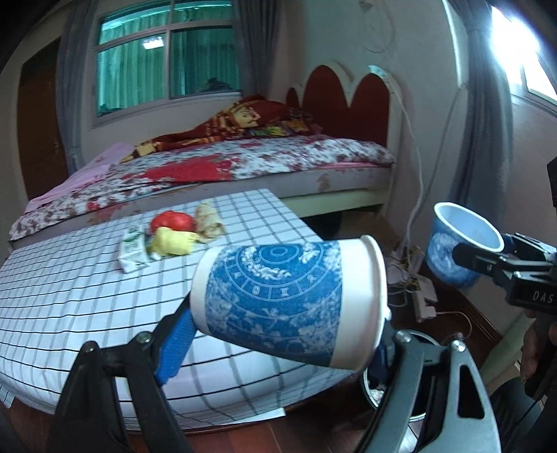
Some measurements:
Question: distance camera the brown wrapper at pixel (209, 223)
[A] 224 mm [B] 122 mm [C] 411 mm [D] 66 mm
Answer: C

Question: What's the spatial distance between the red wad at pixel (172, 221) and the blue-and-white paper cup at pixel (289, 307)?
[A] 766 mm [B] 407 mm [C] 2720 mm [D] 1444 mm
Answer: B

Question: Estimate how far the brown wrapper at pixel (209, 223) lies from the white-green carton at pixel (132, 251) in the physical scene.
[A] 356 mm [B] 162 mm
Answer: B

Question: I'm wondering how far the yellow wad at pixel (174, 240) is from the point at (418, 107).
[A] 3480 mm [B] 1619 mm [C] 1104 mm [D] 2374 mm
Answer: C

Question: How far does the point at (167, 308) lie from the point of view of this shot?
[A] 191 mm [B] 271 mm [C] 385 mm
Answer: B

